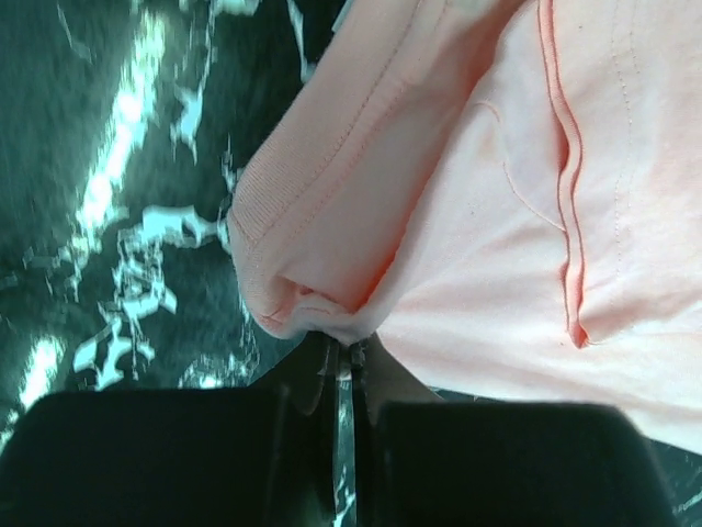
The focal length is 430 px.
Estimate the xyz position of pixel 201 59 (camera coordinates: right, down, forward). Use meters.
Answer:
(-0.048, -0.065, 0.133)

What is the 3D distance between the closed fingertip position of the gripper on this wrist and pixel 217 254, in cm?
5.7

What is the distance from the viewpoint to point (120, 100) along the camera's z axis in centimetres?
13.4

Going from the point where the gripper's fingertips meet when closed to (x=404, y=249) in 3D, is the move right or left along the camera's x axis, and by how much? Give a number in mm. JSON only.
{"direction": "right", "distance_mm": 20}

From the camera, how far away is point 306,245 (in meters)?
0.15

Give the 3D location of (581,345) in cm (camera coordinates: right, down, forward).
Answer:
(11.3, 3.8, 21.0)

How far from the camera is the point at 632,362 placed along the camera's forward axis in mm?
225

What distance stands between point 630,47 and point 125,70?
171 millimetres

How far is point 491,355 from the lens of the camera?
20.4 cm

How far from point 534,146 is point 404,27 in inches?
2.55

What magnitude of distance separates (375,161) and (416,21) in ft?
0.15

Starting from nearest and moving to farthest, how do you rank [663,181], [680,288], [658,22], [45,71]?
[45,71], [658,22], [663,181], [680,288]

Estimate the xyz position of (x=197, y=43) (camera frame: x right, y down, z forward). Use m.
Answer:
(-0.048, -0.069, 0.131)

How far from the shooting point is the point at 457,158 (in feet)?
0.50

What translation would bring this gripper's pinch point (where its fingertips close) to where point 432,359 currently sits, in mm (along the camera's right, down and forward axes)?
(39, 23, 49)

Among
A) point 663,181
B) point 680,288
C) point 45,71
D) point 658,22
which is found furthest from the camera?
point 680,288

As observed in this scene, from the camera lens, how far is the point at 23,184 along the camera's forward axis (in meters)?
0.14

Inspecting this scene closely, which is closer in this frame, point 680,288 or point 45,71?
point 45,71

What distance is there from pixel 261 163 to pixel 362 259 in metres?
0.05

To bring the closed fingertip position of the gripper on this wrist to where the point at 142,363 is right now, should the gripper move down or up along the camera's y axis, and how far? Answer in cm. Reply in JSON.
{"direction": "down", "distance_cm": 2.1}

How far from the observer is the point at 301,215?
0.483 ft

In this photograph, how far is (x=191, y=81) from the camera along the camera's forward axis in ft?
0.44

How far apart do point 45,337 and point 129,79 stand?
0.342ft

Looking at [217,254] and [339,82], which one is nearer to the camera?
[339,82]

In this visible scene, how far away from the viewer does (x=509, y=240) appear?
0.18 metres
